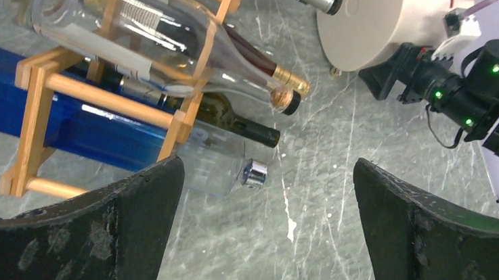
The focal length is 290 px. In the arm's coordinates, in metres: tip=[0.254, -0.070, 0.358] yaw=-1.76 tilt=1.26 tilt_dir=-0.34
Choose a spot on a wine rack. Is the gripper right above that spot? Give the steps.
Wine rack: pixel (40, 78)
Spot straight below the gripper: (180, 204)
Offset right in the image: about -0.139 m
Offset up in the image: about 0.070 m
Image right, in the arm's axes = (cos(yaw), sin(yaw)) = (cos(-1.76), sin(-1.76)) = (-0.188, -0.982)
Image up, in the arm's axes = (-sin(yaw), cos(yaw)) = (0.982, -0.188)
Move = offset right * image right + offset up * image up = -0.139 * (-0.188, -0.982) + 0.070 * (0.982, -0.188) = (0.095, 0.123) m
Target = tip + move = (0.254, -0.070) + (0.095, 0.123) = (0.349, 0.053) m
Length of the move = sqrt(0.095^2 + 0.123^2) = 0.155 m
Lined up (within 0.02 m)? 0.155 >= 0.02, so no
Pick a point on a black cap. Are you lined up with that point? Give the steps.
Black cap: pixel (295, 103)
Spot straight below the gripper: (180, 204)
Offset right in the image: about 0.081 m
Offset up in the image: about 0.094 m
Image right, in the arm's axes = (cos(yaw), sin(yaw)) = (cos(-1.76), sin(-1.76)) = (-0.188, -0.982)
Image up, in the arm's axes = (-sin(yaw), cos(yaw)) = (0.982, -0.188)
Move = offset right * image right + offset up * image up = 0.081 * (-0.188, -0.982) + 0.094 * (0.982, -0.188) = (0.077, -0.097) m
Target = tip + move = (0.254, -0.070) + (0.077, -0.097) = (0.331, -0.167) m
Length of the move = sqrt(0.077^2 + (-0.097)^2) = 0.124 m
Lined up (within 0.02 m)? 0.124 >= 0.02, so no
